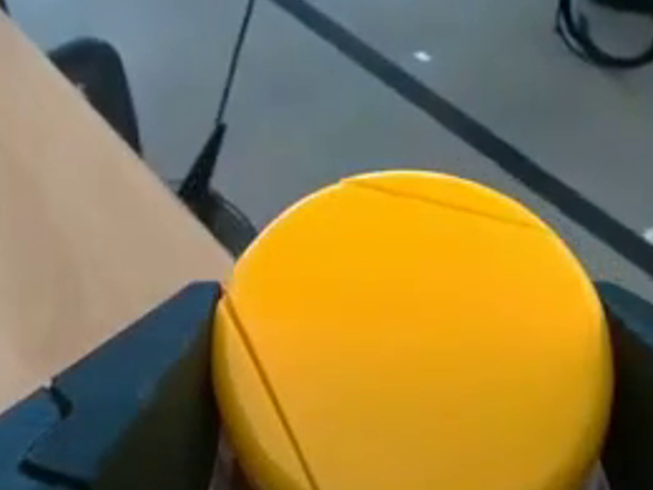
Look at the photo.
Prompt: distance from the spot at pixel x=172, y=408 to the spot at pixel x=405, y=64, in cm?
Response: 195.1 centimetres

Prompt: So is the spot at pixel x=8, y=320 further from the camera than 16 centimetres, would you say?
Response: yes

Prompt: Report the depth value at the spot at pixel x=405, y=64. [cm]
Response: 196.5 centimetres

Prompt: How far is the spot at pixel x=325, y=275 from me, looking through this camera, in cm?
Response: 9.4 centimetres

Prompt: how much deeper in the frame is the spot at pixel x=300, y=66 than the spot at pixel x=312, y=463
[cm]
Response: 187.0 centimetres

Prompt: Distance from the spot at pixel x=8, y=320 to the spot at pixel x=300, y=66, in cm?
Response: 172.4 centimetres

